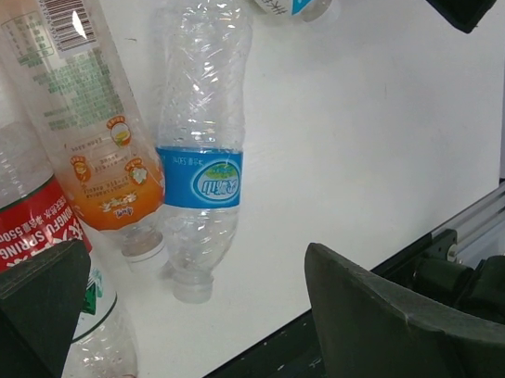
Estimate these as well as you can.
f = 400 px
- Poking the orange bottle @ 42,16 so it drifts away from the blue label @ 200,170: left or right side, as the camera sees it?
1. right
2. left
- 1.
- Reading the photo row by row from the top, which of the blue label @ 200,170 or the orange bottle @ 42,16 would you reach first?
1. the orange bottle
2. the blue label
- 1.
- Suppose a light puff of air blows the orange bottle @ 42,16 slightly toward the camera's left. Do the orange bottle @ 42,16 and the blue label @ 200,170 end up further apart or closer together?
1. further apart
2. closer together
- 1.
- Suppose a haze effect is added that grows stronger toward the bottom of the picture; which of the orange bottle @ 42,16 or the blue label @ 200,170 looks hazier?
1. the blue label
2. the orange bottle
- 1.
